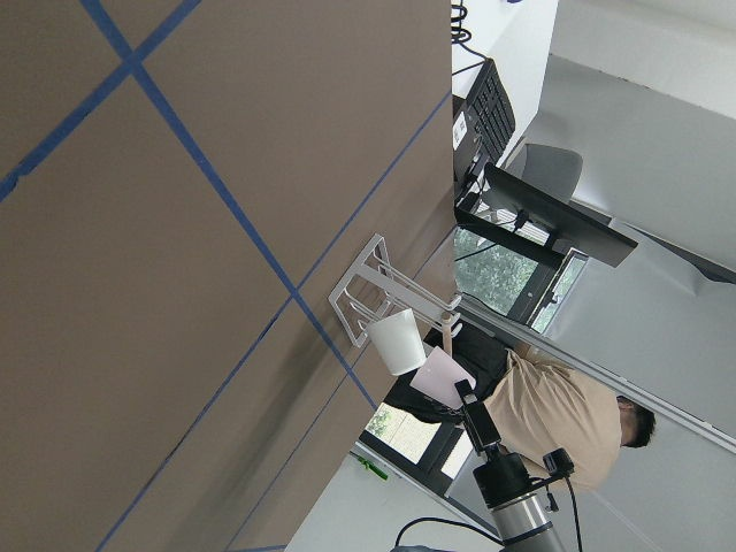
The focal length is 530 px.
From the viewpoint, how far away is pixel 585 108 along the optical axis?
2.401m

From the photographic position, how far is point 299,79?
0.507 m

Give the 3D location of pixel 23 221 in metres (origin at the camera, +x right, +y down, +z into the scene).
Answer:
(-0.223, -0.037, 0.344)

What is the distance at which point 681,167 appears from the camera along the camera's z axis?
2362 mm

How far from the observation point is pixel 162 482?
653 millimetres

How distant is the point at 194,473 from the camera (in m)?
0.715

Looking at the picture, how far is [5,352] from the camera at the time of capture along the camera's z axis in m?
0.379

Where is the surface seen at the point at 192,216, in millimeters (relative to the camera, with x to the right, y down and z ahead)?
(-156, -55, 474)

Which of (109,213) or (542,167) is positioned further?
(542,167)

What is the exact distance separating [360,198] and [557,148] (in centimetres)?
189.5

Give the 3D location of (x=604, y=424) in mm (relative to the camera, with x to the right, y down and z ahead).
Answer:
(715, 443, 1620)

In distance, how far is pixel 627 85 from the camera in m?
2.172

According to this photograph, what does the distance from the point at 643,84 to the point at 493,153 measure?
3.524 feet

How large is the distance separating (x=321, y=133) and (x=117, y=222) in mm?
251

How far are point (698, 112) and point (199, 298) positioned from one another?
2.219m

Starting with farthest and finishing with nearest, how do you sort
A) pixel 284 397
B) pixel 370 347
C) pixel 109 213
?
pixel 370 347, pixel 284 397, pixel 109 213

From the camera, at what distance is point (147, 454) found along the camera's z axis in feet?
1.960

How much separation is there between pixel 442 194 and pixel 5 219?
0.788m

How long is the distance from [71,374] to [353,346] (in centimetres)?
61.3

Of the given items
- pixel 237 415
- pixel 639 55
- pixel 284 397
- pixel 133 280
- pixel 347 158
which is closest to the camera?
pixel 133 280

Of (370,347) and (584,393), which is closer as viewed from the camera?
(370,347)

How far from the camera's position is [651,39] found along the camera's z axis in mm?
2182

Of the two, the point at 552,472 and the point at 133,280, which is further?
the point at 552,472
